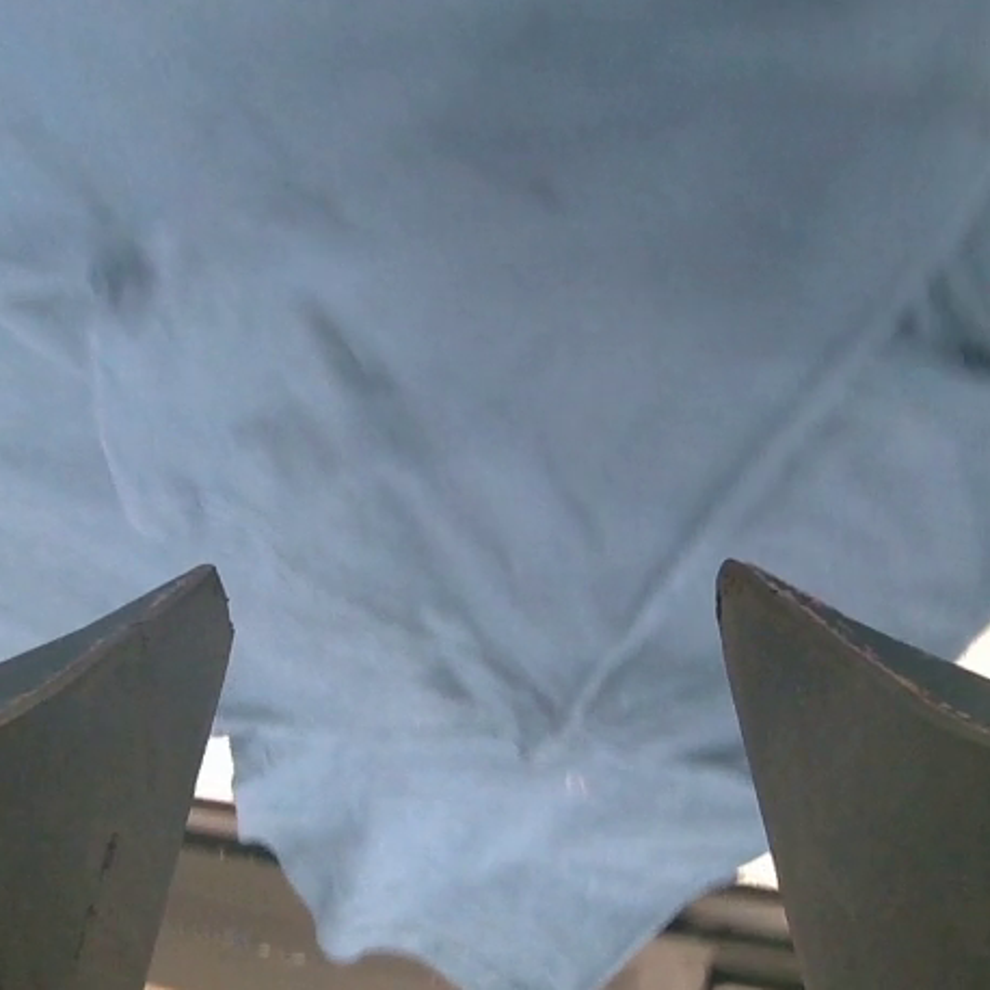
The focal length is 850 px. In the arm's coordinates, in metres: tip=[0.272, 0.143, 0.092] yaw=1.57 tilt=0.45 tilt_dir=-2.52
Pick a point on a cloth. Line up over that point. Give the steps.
Cloth: pixel (459, 297)
Spot straight below the gripper: (561, 404)
Gap right in the image: about -0.027 m
Gap up in the image: about 0.027 m
Image right, in the arm's axes = (cos(yaw), sin(yaw)) = (cos(1.57), sin(1.57)) = (0.001, 1.000)
Image up, in the arm's axes = (-sin(yaw), cos(yaw)) = (-1.000, 0.001)
Move = gap right * image right + gap up * image up = -0.027 * (0.001, 1.000) + 0.027 * (-1.000, 0.001) = (-0.027, -0.027) m
Target = tip + move = (0.272, 0.143) + (-0.027, -0.027) = (0.245, 0.116) m
Length of the move = sqrt((-0.027)^2 + (-0.027)^2) = 0.038 m
Already lined up (within 0.02 m)? 0.038 >= 0.02, so no
